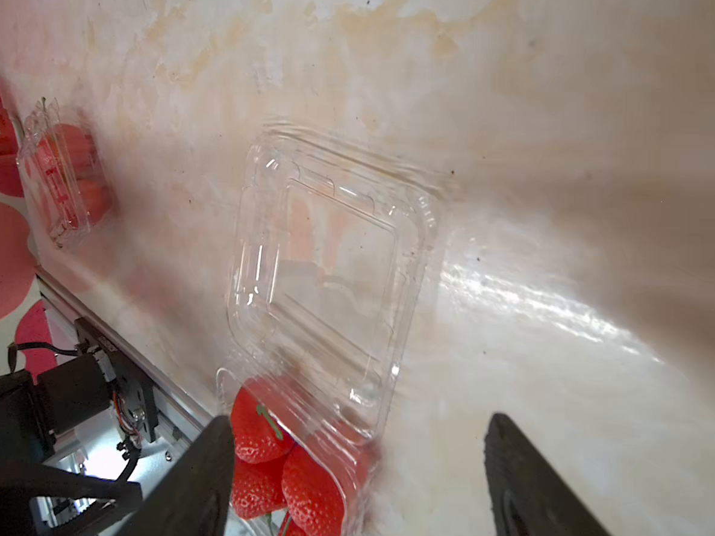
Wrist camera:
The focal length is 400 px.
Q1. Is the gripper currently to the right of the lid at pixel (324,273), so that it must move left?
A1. Yes

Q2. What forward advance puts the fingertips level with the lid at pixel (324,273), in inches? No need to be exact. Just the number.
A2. 4

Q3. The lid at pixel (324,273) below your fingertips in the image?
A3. No

